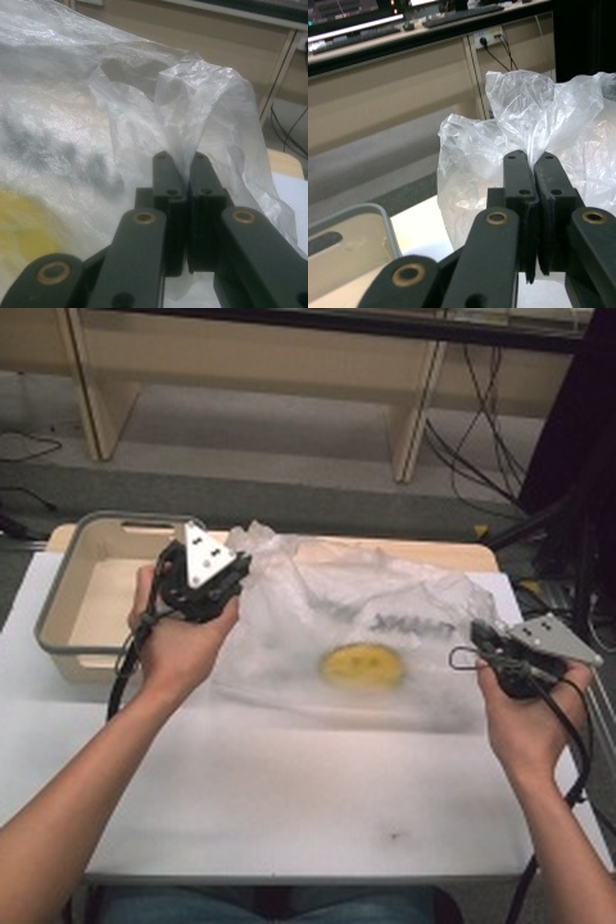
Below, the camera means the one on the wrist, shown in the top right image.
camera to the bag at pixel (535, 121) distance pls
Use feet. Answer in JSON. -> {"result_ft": 0.5}
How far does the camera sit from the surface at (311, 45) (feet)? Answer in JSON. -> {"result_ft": 5.1}
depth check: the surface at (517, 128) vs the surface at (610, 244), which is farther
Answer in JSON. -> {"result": "surface at (517, 128)"}
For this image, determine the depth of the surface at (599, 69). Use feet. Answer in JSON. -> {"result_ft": 4.2}
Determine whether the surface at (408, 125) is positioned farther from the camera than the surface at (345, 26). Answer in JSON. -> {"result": true}
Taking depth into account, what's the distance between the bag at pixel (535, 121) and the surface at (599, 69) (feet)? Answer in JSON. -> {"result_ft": 4.4}
